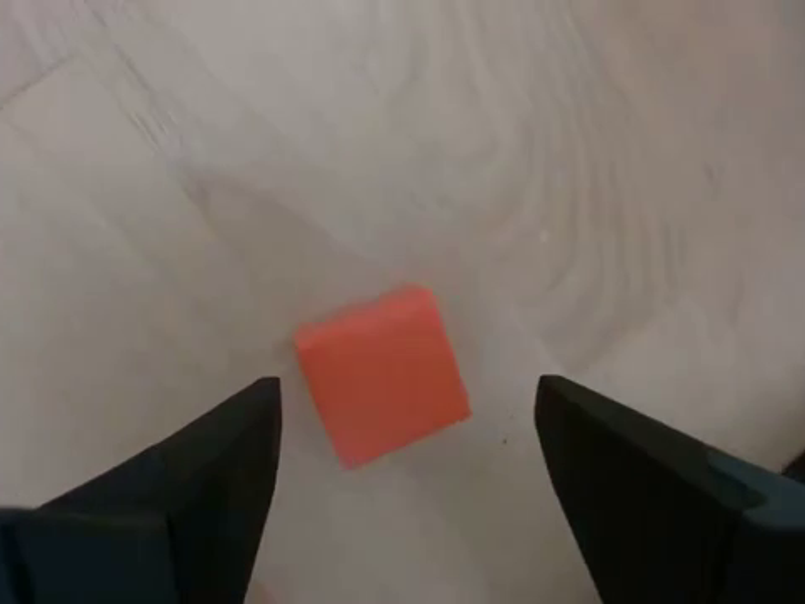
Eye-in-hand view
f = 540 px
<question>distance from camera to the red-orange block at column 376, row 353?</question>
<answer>11.2 cm</answer>
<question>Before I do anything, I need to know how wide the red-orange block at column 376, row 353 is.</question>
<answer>3.1 cm</answer>
